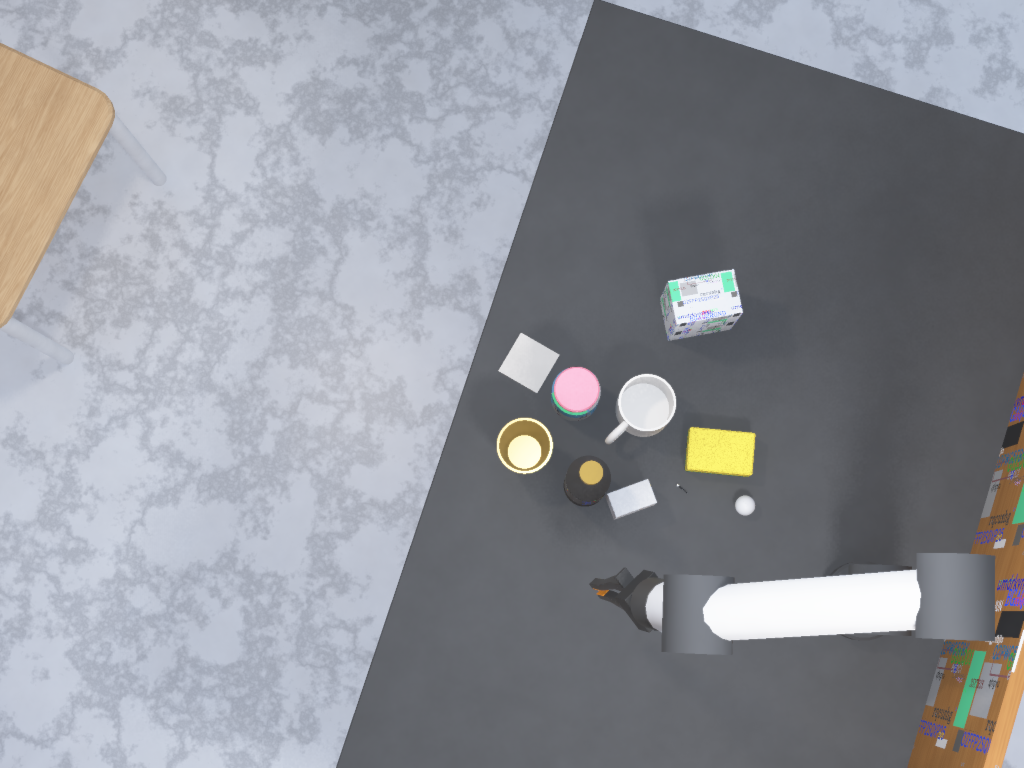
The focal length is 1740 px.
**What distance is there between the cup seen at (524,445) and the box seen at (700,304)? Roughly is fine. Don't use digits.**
one foot

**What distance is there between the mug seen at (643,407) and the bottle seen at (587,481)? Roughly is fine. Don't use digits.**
one foot

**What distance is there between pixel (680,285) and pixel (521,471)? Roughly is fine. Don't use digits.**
one foot

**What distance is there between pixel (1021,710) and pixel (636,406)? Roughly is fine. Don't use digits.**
four feet

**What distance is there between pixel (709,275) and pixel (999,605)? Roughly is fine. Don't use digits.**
two feet

